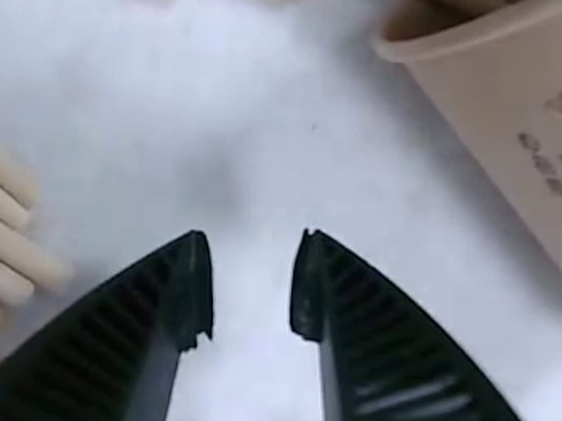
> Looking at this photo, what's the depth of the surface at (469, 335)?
approximately 17.3 cm
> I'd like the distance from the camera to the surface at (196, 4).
approximately 15.4 cm
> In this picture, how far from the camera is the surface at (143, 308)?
approximately 11.3 cm
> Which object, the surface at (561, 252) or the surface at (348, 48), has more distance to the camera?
the surface at (348, 48)
